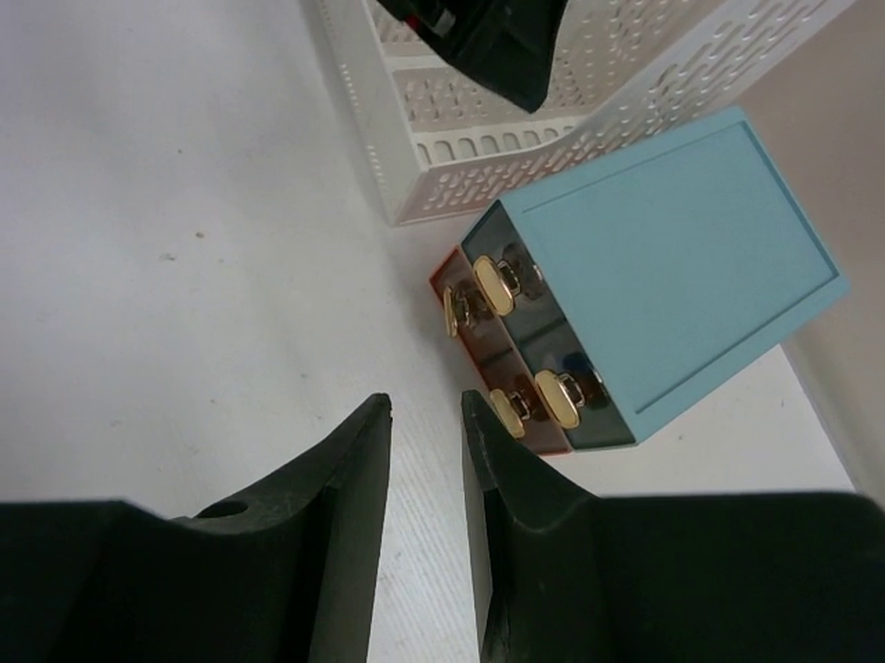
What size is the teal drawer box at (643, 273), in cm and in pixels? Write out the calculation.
Physical span ≈ 26.3 cm
Endpoints: (482, 374), (786, 185)
Apparent span = √((786 − 482)² + (374 − 185)²) = 358 px
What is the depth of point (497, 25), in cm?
21.3
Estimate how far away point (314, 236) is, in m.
0.43
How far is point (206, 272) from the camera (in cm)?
39.5
